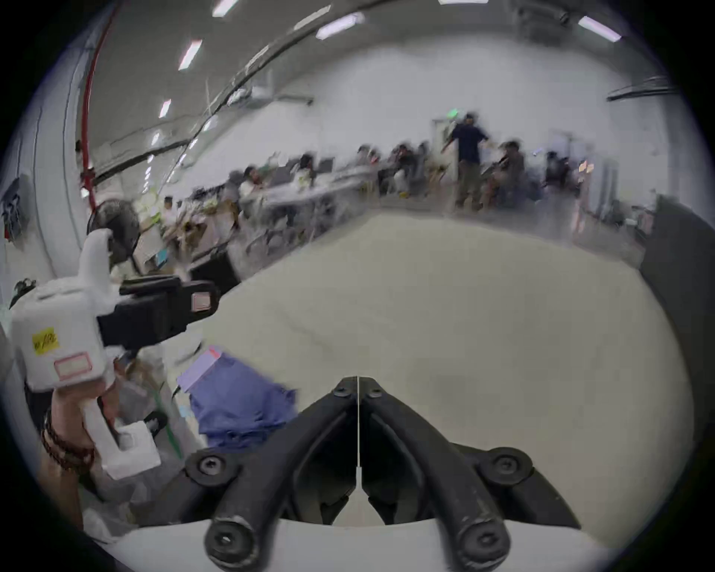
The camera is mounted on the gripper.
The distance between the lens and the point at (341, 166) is 7.53 m.
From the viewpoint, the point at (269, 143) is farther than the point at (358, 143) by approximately 1.60 m.
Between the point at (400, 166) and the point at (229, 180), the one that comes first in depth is the point at (229, 180).
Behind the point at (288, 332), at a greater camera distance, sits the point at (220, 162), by 7.13 m.
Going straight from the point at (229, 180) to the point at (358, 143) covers 6.07 m.
